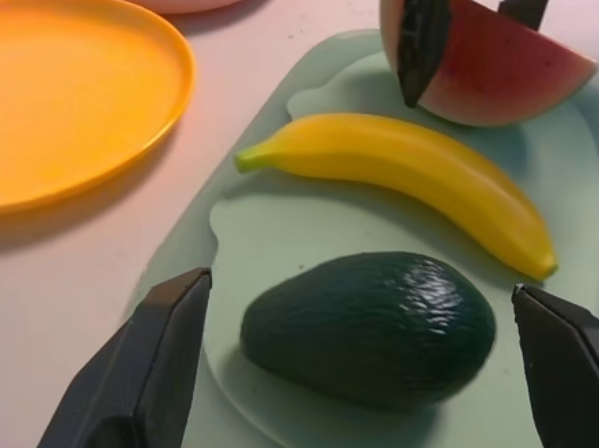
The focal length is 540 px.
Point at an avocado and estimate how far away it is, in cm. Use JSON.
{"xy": [379, 330], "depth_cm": 16.8}
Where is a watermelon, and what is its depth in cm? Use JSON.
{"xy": [503, 75], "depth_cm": 27.3}
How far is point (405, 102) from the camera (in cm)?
30.7
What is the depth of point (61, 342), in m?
0.229
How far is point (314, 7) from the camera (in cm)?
40.3
